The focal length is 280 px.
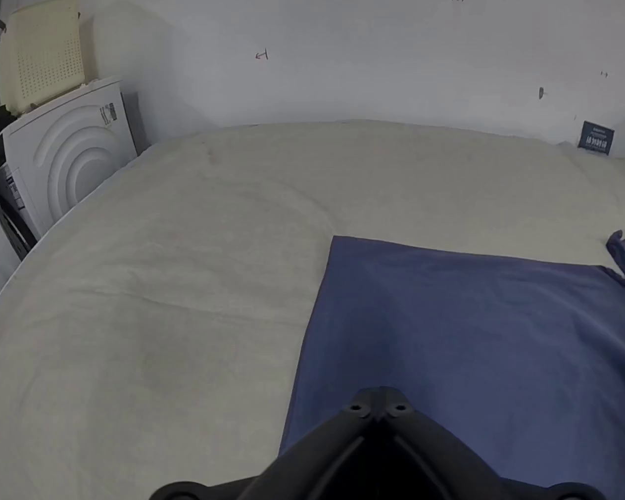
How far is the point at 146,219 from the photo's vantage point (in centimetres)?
46.9

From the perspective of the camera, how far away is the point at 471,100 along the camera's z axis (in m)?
0.76

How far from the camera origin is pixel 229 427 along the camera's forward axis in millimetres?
191

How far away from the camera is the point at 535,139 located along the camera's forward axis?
70.4 centimetres

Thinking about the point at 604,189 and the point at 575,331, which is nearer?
the point at 575,331

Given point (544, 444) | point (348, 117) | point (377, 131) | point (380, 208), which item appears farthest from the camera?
point (348, 117)

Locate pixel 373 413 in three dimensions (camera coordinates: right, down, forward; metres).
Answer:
(0.019, 0.056, 0.085)

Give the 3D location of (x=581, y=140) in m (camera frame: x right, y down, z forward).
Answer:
(0.990, -0.454, 0.682)

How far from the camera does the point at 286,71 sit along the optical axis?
86.9cm

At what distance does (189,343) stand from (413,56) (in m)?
0.96

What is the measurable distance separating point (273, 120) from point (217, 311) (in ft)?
2.93

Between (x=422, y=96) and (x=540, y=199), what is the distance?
60.3cm

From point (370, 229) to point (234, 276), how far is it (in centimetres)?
17.7

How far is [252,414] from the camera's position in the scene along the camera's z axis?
19.7 centimetres

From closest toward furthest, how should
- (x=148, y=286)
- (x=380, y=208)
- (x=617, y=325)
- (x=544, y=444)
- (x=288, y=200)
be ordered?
(x=544, y=444), (x=617, y=325), (x=148, y=286), (x=380, y=208), (x=288, y=200)

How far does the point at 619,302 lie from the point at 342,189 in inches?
17.30

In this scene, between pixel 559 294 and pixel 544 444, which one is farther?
pixel 559 294

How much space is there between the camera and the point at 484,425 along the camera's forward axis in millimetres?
155

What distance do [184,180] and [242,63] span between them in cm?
59.7

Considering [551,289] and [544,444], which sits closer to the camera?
[544,444]

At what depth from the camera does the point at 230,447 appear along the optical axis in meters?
0.18

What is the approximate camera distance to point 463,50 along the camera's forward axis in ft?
2.21

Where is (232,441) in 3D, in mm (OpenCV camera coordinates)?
(-69, 143, 181)
